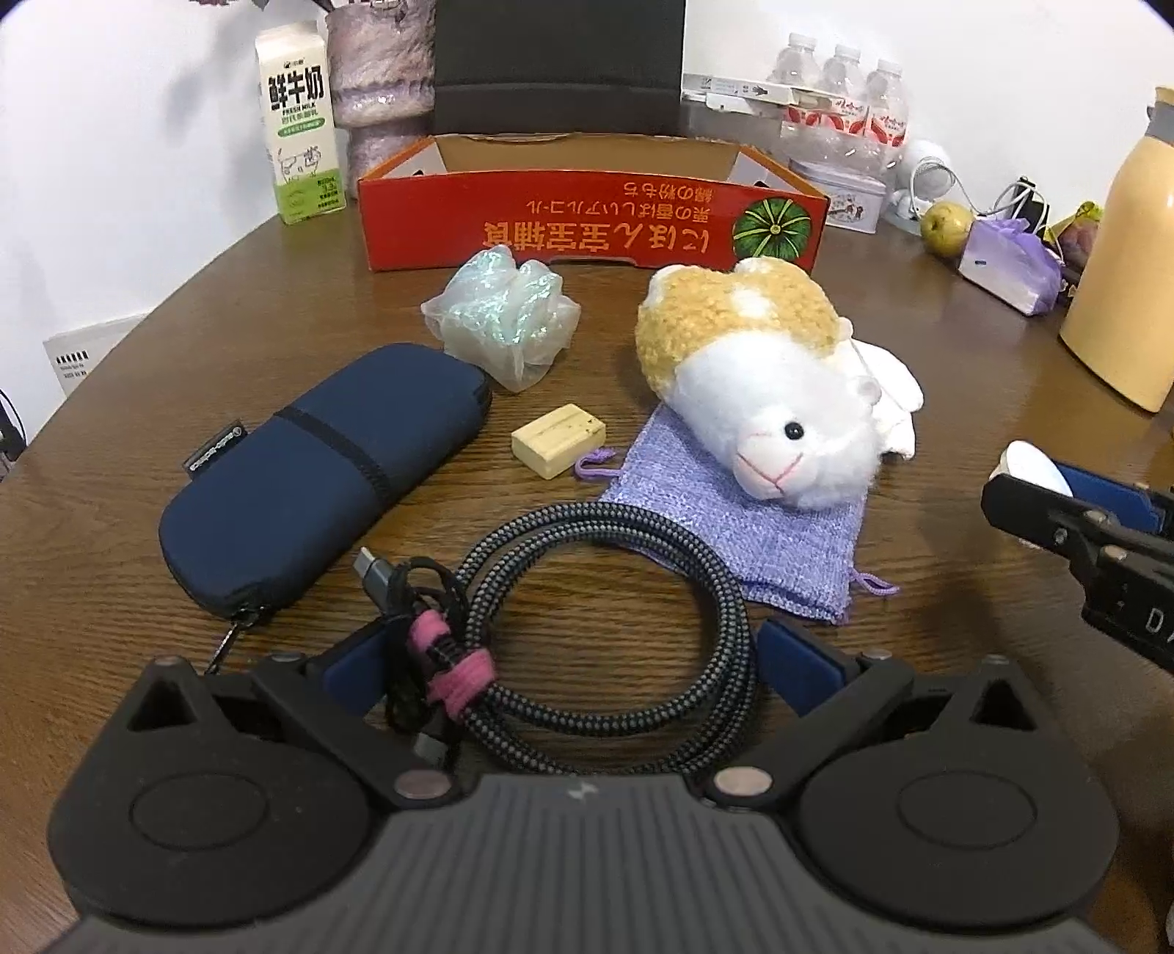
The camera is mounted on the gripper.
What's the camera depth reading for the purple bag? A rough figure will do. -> 16 in.
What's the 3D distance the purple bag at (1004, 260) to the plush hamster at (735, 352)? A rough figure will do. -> 19 in.
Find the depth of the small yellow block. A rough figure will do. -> 8 in.
